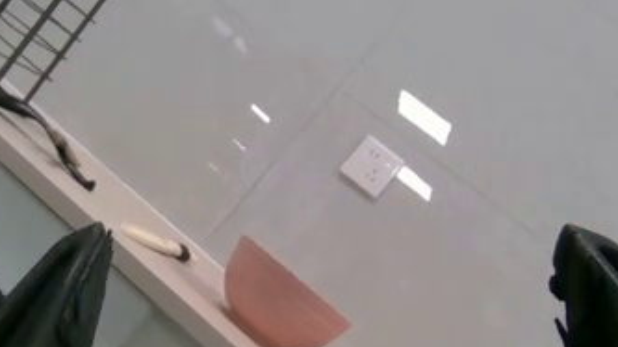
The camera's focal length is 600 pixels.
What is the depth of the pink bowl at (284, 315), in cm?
60.0
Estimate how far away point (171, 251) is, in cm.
65.1
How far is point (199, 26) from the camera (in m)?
1.15
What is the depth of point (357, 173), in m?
1.05
